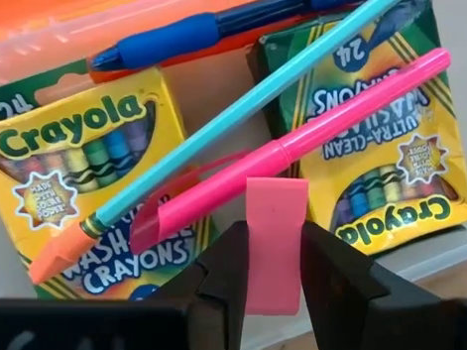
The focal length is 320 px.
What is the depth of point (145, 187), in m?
0.115
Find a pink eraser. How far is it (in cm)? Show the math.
Pixel: (276, 243)
Edge pixels: (276, 177), (276, 314)
Apparent span = 314 − 177 = 137 px
True span ≈ 4.5 cm
Distance = focal length × true span ÷ apparent span = 320 × 4.5 ÷ 137 = 10.5 cm
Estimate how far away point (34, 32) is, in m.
0.133
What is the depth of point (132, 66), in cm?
11.2
